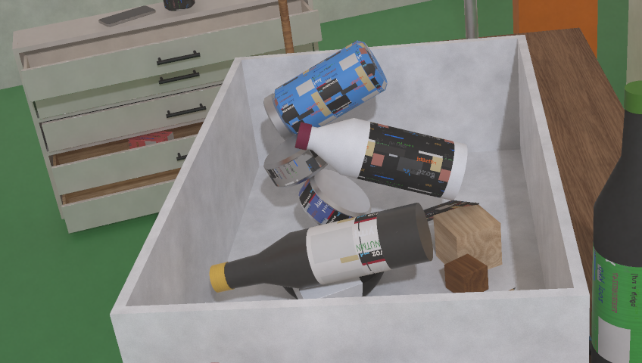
how far away is the bottle at pixel column 388, row 156 from the camera in this shot
Answer: 104.8 cm
Could you tell me how far apart the surface at column 434, row 81 and the can at pixel column 332, row 198 really are?
Answer: 30.2 cm
For this image, determine the depth of the surface at column 159, row 336.
Answer: 82.3 cm
Tell me which of the cube at pixel column 466, row 275 and the surface at column 481, row 352 is more distant from the lens.
Answer: The cube at pixel column 466, row 275
Work out which of the surface at column 120, row 307 and the can at pixel column 332, row 198 is closer to the camera.
Answer: The surface at column 120, row 307
Out of the surface at column 434, row 81 and the surface at column 274, row 279, which one is the farther away?
Answer: The surface at column 434, row 81
Which is the closer of the two, the surface at column 587, row 267 or the surface at column 611, row 204?
Answer: The surface at column 611, row 204
How far apart, point to point, are the bottle at pixel column 388, row 156 and the cube at pixel column 466, row 275?
Answer: 15.6 cm
